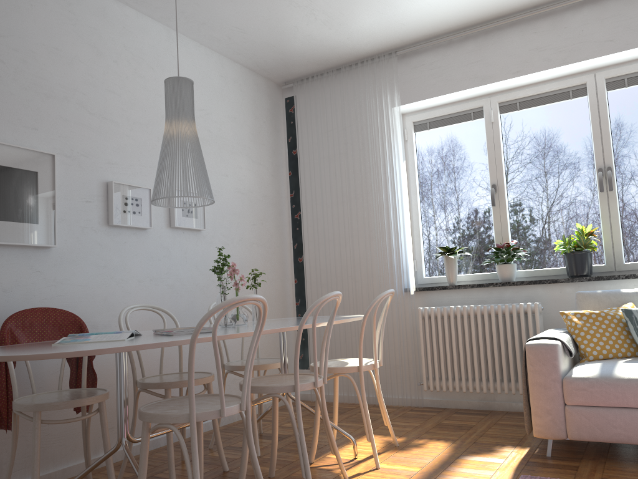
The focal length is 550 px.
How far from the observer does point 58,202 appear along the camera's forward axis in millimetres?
3122

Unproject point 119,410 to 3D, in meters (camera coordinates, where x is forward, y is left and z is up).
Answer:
(2.22, 0.80, -0.65)

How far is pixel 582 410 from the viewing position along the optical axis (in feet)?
9.06

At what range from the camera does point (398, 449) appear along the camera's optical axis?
318 cm

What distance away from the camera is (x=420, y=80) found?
451 cm

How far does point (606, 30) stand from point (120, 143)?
3.37m

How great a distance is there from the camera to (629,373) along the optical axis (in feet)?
8.87

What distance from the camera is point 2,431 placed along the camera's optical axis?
8.99 feet

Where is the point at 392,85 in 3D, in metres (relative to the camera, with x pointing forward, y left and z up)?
(4.55, -0.61, 1.35)

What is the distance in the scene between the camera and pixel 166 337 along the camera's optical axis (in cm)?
220

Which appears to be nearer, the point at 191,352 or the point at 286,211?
the point at 191,352

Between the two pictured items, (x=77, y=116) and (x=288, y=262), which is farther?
(x=288, y=262)

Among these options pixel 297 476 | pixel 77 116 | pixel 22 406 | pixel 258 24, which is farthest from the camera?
pixel 258 24

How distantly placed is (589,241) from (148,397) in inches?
123

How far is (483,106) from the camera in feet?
14.6

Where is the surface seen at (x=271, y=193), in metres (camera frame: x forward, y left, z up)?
(4.91, 0.42, 0.49)

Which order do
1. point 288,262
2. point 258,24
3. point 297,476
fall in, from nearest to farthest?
point 297,476 < point 258,24 < point 288,262

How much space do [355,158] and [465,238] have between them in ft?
3.70

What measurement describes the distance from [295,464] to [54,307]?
5.17ft

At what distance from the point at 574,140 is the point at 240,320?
113 inches

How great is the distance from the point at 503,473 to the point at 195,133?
7.19 feet

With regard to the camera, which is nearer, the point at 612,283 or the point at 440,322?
the point at 612,283

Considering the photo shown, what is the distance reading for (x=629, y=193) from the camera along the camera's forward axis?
3925mm
